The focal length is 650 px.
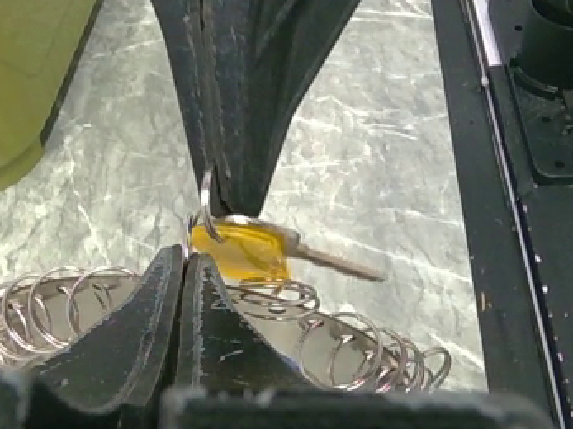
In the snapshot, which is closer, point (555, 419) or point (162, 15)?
point (162, 15)

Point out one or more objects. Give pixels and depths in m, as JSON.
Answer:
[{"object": "brass key", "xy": [251, 249], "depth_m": 0.161}]

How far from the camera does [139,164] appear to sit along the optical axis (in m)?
0.478

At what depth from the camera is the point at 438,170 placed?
44.9 centimetres

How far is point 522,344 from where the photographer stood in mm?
374

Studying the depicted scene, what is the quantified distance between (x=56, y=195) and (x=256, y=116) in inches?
14.41

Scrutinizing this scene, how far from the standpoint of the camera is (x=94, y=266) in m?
0.424

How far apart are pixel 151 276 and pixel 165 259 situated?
1.1 cm

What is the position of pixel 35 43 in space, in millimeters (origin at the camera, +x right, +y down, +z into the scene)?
(-183, -125, 450)

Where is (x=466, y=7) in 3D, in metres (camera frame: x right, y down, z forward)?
(0.152, -0.177, 0.561)

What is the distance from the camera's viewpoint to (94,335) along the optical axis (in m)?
0.093

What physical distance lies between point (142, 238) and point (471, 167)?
0.228 meters

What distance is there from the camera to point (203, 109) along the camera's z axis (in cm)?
13.9

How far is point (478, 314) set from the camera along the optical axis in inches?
15.30

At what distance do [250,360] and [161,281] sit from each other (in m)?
0.039

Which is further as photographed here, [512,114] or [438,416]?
[512,114]

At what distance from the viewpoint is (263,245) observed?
0.161m

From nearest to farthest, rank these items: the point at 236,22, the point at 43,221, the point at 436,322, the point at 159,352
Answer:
the point at 159,352, the point at 236,22, the point at 436,322, the point at 43,221
